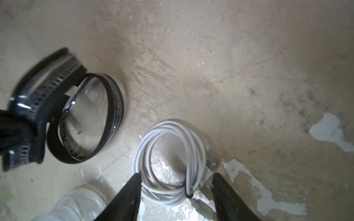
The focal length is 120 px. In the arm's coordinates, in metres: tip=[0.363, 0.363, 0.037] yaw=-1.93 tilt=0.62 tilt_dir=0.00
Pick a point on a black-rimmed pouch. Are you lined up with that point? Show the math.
Black-rimmed pouch: pixel (90, 118)
Where the gripper would land, going straight down: (183, 170)
Offset right in the image ≈ -0.114 m
Offset up in the image ≈ 0.046 m
Image right, in the arm's axes = (cos(yaw), sin(yaw)) = (cos(-1.93), sin(-1.93)) = (-0.352, -0.936)
Image up, in the arm's axes = (-sin(yaw), cos(yaw)) = (0.936, -0.352)
Move = offset right * image right + offset up * image up = -0.114 * (-0.352, -0.936) + 0.046 * (0.936, -0.352) = (0.083, 0.091) m
Target = tip + move = (0.363, 0.363) + (0.083, 0.091) = (0.446, 0.454) m
Distance to move = sqrt(0.083^2 + 0.091^2) = 0.123 m
Lined up (within 0.02 m)? 0.123 >= 0.02, so no
